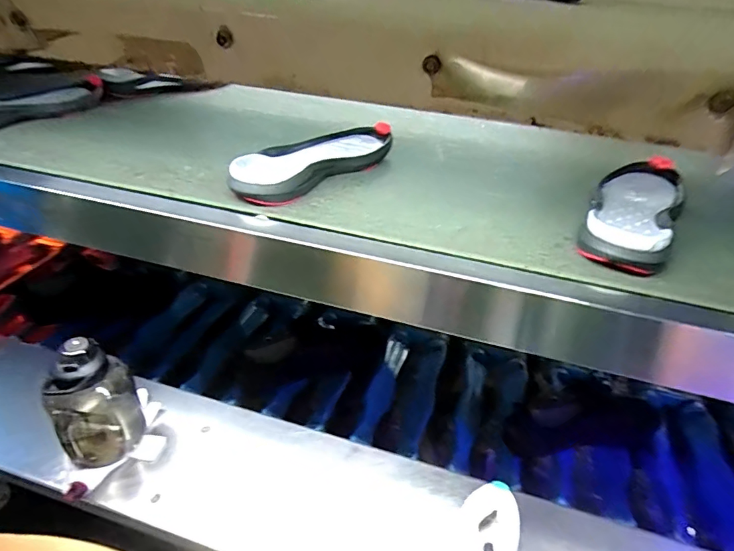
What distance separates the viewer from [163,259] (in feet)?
2.204

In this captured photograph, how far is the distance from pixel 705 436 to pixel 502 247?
715 millimetres

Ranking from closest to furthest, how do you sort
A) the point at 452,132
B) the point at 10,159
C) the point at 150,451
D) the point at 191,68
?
the point at 191,68 → the point at 10,159 → the point at 150,451 → the point at 452,132

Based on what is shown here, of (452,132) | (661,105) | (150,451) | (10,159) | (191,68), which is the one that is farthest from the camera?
(452,132)

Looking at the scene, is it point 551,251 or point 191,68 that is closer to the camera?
point 191,68

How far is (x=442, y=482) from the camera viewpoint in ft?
2.524

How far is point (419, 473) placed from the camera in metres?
0.782

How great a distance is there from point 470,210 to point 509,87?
14.60 inches

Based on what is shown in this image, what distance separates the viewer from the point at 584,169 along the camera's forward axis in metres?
0.761

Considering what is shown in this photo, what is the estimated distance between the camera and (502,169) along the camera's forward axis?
0.808 m

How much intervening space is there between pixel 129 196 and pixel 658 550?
980 millimetres

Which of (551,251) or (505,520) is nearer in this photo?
(551,251)

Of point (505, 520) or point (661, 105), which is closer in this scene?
point (661, 105)

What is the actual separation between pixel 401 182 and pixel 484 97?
0.442m

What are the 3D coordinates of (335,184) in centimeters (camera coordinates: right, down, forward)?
(-5.1, -14.8, 73.3)

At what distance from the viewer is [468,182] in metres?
0.754

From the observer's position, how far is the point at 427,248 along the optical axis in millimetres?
593

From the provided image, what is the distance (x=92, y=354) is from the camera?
671 millimetres

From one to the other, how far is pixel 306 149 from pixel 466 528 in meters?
0.674

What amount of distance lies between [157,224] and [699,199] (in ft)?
2.744

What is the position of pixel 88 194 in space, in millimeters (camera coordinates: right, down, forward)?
(-397, -116, 642)

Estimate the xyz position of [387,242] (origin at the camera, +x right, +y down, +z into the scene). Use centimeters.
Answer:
(2.7, -4.4, 60.2)

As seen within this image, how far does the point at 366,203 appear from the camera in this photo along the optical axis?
0.716m
